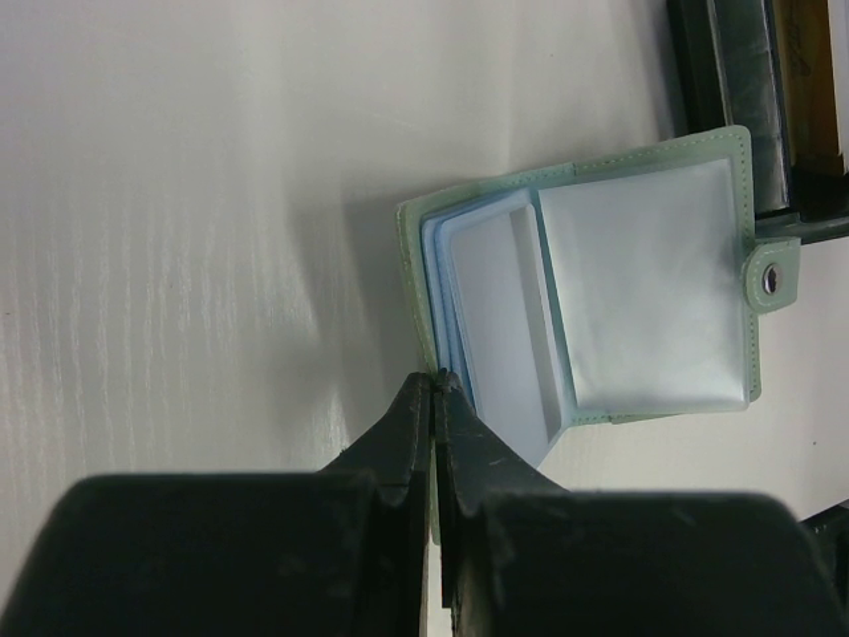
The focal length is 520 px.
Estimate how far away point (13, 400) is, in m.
0.125
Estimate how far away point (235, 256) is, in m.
0.147
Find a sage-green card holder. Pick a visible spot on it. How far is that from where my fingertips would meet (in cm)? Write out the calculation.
Where the fingertips would meet: pixel (434, 386), depth ~ 14.9 cm
Sage-green card holder: pixel (597, 291), depth ~ 18.5 cm
Forward = object depth - fingertip depth = 18.5 - 14.9 = 3.6 cm
Right of the fingertips ~ 5.8 cm
Down from the fingertips ~ -2.9 cm
Straight-line distance = sqrt(forward**2 + right**2 + down**2) = sqrt(3.6**2 + 5.8**2 + (-2.9)**2) = 7.4 cm
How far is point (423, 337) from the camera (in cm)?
14.6
